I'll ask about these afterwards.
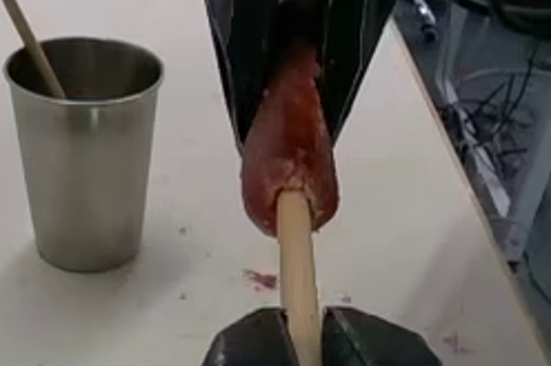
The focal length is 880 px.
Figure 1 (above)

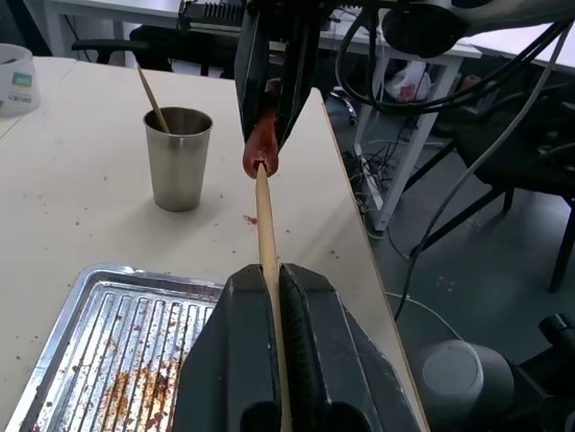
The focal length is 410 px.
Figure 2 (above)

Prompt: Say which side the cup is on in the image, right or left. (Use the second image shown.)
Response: left

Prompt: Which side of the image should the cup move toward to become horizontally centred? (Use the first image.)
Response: right

